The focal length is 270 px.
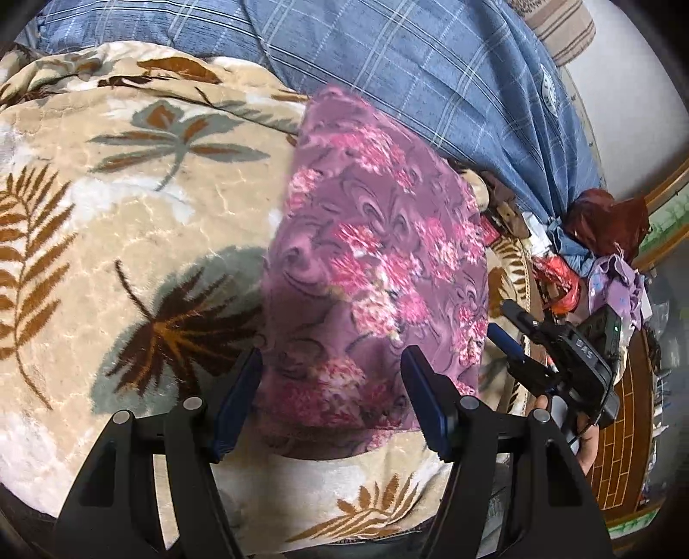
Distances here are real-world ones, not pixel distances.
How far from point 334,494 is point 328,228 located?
18.6 centimetres

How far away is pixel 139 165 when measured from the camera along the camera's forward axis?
0.15m

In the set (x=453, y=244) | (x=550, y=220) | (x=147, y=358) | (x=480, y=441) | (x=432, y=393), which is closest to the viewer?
(x=480, y=441)

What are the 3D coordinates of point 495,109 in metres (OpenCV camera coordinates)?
(0.298, -0.320, 0.345)

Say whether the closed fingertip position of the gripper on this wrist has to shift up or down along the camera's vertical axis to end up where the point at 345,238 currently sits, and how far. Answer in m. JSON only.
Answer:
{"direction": "up", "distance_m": 0.060}

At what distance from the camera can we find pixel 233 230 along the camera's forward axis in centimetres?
17.5

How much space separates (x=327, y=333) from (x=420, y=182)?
0.15 m

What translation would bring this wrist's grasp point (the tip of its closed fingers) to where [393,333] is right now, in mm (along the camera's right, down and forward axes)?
(35, -5, 18)

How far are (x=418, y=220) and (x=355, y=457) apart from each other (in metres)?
0.18

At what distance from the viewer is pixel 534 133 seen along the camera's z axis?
1.166 feet

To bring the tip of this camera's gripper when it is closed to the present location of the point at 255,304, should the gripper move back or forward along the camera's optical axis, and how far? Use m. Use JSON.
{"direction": "forward", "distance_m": 0.035}

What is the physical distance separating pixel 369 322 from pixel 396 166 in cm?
12.5

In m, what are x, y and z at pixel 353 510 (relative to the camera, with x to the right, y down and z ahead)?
(0.015, 0.179, 0.151)

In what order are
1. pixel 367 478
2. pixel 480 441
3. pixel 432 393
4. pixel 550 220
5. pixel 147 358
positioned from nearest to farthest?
pixel 480 441 → pixel 432 393 → pixel 147 358 → pixel 367 478 → pixel 550 220

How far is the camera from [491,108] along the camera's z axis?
13.45 inches

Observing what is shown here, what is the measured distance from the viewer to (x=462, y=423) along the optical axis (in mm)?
69

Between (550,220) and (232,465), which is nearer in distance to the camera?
(232,465)

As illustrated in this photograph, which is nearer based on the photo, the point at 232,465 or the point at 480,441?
the point at 480,441

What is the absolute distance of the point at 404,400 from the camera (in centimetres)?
14.6

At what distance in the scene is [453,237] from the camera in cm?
22.3

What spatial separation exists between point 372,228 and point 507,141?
0.48 m

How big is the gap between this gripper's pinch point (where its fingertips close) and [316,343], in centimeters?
0.9

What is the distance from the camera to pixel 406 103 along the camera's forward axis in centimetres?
32.9

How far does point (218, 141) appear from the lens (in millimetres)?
204

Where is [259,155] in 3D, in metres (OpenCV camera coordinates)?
(-0.070, -0.121, 0.224)

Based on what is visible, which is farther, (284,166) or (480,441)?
(284,166)

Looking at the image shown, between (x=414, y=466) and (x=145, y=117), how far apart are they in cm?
41.3
